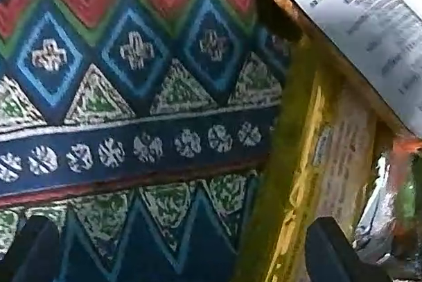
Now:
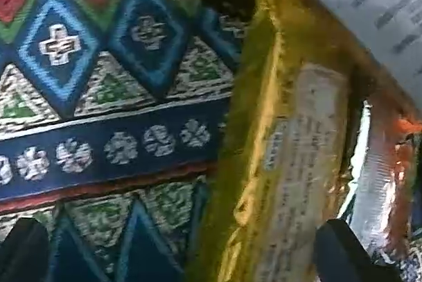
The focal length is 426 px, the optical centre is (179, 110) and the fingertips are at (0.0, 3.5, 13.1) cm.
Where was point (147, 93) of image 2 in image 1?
[210, 97]
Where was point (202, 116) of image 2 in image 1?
[255, 119]
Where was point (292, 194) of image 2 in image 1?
[333, 185]
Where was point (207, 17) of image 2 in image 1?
[261, 35]
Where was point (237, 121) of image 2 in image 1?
[286, 127]
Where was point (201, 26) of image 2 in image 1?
[256, 43]
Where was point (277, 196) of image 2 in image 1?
[323, 185]
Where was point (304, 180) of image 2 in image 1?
[343, 176]
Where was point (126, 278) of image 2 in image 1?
[187, 255]
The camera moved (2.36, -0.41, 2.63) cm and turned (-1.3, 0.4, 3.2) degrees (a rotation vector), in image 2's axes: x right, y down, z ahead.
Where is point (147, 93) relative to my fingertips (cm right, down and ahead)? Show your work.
Same point in image 1: (210, 97)
Lens distortion: small
With the camera's turn undone = (210, 97) rotated by (1.3, -0.4, -3.2) degrees = (206, 86)
Disparity in x = 206 - 147 = 59 px
Pixels from centre = 206 - 179 = 27 px
Depth = (focal length * move right - pixels from centre * move ahead) / disparity = (426 * 2.36 - 27 * 2.63) / 59 = (1005.36 - 71.01) / 59 = 934.35 / 59 = 15.8 cm
Right of the camera = (x - centre x) * depth / focal length = (147 - 179) * 15.8 / 426 = -1.2 cm
Down from the camera = (y - centre y) * depth / focal length = (93 - 110) * 15.8 / 426 = -0.6 cm
From the fingertips = (right, down, depth) - fingertips = (-1.2, -0.6, 15.8) - (0.0, 3.5, 13.1) = (-1.2, -4.1, 2.7) cm
Would the fingertips close on that exact spot? no
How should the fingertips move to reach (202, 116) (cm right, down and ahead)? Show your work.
Same point in image 1: (255, 119)
Lens distortion: small
With the camera's turn undone = (255, 119) rotated by (1.3, -0.4, -3.2) degrees = (252, 105)
Disparity in x = 252 - 202 = 50 px
Pixels from centre = 252 - 179 = 73 px
Depth = (focal length * move right - pixels from centre * move ahead) / disparity = (426 * 2.36 - 73 * 2.63) / 50 = (1005.36 - 191.99) / 50 = 813.37 / 50 = 16.3 cm
Right of the camera = (x - centre x) * depth / focal length = (202 - 179) * 16.3 / 426 = 0.9 cm
Down from the camera = (y - centre y) * depth / focal length = (116 - 110) * 16.3 / 426 = 0.2 cm
From the fingertips = (right, down, depth) - fingertips = (0.9, 0.2, 16.3) - (0.0, 3.5, 13.1) = (0.9, -3.3, 3.2) cm
Would the fingertips close on that exact spot? no
